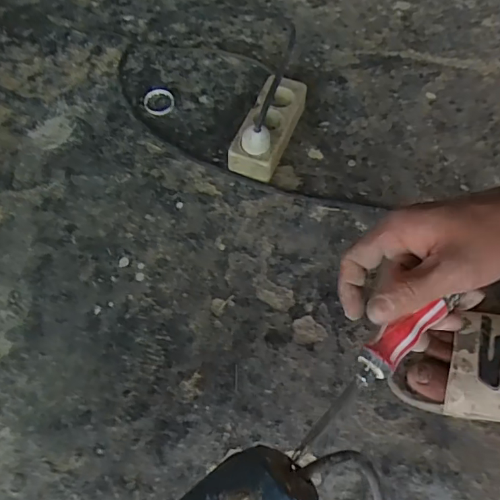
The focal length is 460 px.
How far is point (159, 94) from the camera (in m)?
0.641
